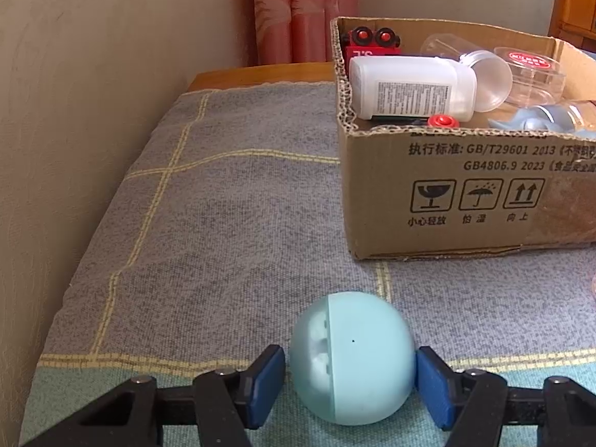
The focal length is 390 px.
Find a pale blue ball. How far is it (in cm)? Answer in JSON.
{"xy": [352, 365], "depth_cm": 13.3}
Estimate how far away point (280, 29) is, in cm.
58.0
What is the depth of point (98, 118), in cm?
23.1
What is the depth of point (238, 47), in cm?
58.1
